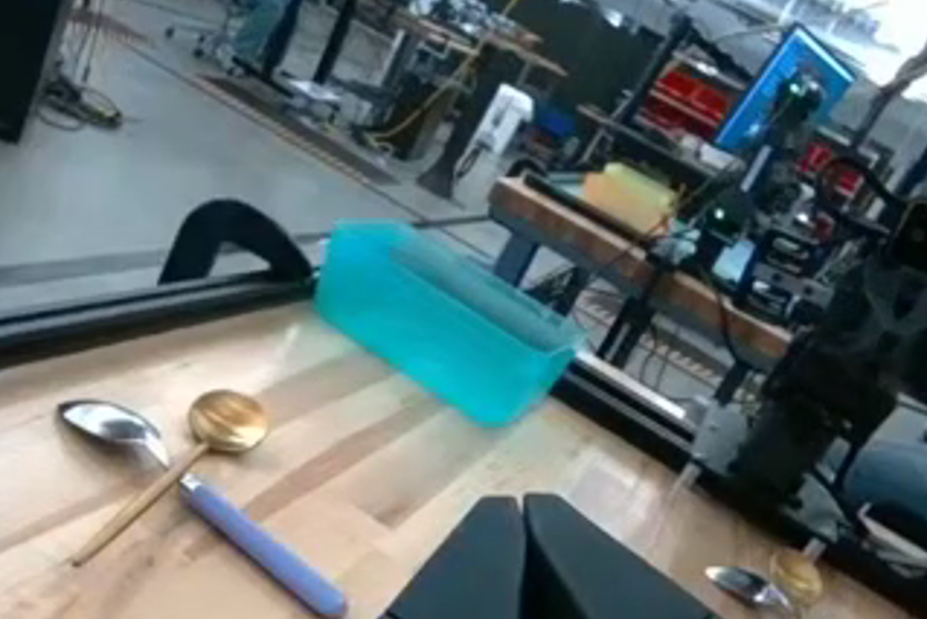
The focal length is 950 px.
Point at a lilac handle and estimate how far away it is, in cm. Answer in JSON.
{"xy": [219, 512], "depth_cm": 40.6}
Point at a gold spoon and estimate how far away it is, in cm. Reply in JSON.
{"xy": [225, 417], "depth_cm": 47.3}
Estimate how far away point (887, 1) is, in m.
4.437
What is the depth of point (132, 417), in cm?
44.3
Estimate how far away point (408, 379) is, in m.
0.669
